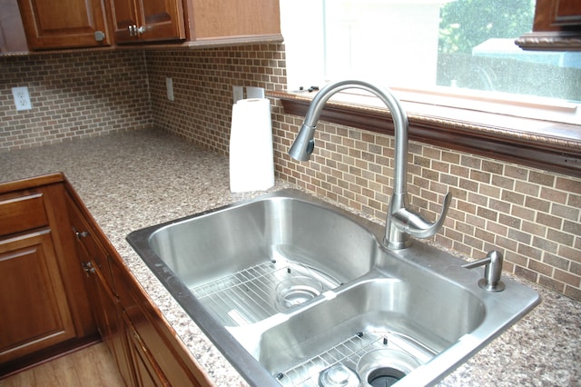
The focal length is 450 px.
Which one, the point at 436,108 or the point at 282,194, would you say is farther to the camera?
the point at 282,194

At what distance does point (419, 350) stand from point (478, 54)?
0.73 metres

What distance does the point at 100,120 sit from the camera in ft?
8.11

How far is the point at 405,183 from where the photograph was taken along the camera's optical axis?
1014 mm

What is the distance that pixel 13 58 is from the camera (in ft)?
7.12

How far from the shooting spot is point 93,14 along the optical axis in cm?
179

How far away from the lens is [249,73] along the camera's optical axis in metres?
1.68

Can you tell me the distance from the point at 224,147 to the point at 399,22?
949 mm

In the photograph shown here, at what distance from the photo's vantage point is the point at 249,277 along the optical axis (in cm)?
140

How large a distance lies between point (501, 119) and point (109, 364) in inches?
77.0

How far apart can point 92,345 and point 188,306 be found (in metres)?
1.58

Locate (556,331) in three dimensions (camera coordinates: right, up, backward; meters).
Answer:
(0.47, -0.24, -0.80)

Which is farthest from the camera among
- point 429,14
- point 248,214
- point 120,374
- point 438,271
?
point 120,374

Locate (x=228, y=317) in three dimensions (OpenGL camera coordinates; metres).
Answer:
(-0.17, -0.33, -1.20)

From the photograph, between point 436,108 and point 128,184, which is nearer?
point 436,108

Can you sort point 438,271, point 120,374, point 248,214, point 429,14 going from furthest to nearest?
1. point 120,374
2. point 248,214
3. point 429,14
4. point 438,271

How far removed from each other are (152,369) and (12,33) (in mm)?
1555

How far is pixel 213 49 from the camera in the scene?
6.15ft

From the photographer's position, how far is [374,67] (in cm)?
143

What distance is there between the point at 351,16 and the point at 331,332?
3.26 ft

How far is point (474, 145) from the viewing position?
95 cm

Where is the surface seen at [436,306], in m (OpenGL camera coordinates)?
(0.33, -0.25, -1.01)

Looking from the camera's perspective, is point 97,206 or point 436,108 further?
point 97,206
